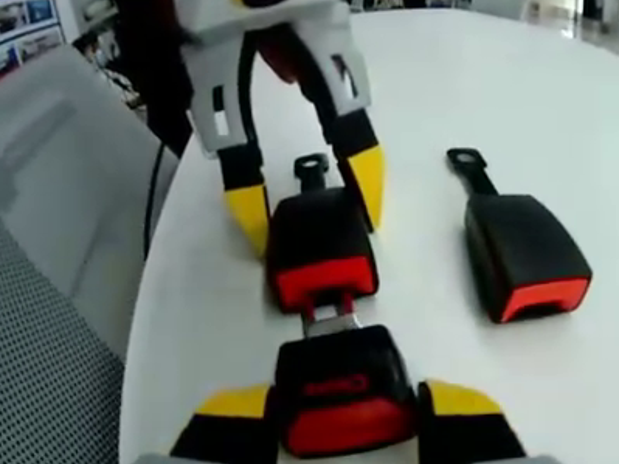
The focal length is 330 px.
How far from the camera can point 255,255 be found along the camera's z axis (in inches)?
7.90

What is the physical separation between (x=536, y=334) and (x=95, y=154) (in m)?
0.340

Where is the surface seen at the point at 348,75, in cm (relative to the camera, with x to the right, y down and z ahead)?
(2.0, -8.6, 16.3)

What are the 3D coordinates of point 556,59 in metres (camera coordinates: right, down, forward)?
(0.507, -0.373, 0.472)

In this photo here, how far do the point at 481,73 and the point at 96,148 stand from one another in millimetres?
502

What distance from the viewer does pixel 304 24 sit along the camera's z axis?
0.140 metres

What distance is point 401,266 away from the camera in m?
0.172

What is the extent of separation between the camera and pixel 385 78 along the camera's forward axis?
420 millimetres

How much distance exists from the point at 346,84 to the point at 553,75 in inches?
19.16

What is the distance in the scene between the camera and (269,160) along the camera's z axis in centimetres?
28.9

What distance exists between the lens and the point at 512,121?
0.276m

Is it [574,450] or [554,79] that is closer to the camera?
[574,450]

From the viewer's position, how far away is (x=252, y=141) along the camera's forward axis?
16.5 cm

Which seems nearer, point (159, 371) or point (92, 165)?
point (159, 371)

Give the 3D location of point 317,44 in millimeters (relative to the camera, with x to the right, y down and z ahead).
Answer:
(2, -96, 148)

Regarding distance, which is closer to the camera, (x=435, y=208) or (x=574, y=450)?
(x=574, y=450)

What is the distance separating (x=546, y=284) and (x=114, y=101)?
38.8 centimetres

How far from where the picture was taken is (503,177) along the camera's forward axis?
21.2cm

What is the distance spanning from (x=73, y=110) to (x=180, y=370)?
0.799 feet

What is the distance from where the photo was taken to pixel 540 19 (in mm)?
3610

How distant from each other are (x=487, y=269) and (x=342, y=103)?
112 mm

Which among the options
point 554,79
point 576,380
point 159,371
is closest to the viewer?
point 576,380

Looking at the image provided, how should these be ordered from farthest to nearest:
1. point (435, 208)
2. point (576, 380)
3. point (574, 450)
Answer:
1. point (435, 208)
2. point (576, 380)
3. point (574, 450)
